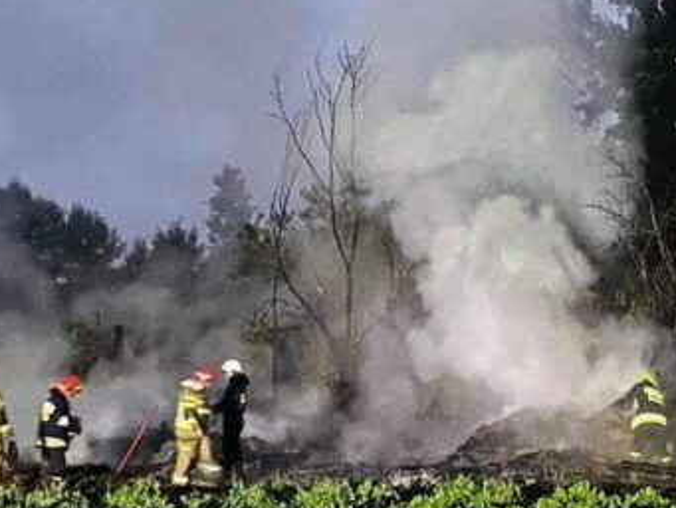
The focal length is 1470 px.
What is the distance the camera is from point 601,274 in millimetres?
29745

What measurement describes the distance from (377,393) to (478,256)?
337 centimetres

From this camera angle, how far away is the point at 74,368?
107 feet

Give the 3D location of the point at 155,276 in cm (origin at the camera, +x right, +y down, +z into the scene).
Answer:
(-560, 70, 4509)

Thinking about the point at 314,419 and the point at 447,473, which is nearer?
the point at 447,473

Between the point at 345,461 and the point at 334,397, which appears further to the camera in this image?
the point at 334,397

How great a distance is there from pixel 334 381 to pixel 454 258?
135 inches

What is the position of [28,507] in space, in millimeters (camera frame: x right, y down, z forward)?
(-3088, 2523, 14702)

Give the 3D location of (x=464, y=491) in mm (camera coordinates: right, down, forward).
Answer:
(1341, 2504, 15590)

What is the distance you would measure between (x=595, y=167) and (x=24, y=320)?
17.0m

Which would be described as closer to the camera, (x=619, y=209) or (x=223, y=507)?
(x=223, y=507)

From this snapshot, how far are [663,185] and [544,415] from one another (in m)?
14.9

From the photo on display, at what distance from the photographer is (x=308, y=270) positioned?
3336 cm

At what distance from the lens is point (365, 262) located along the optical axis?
3080cm

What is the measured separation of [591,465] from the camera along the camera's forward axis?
20.1 m

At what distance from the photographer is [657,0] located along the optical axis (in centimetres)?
3940

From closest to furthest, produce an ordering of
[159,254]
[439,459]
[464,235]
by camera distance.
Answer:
[439,459], [464,235], [159,254]

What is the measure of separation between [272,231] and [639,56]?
12.2 meters

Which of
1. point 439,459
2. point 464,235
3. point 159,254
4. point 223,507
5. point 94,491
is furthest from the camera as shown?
point 159,254

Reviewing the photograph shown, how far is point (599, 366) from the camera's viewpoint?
89.4ft

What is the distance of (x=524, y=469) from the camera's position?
20475mm

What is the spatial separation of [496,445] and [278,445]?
183 inches

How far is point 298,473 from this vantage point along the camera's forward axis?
21.2 m
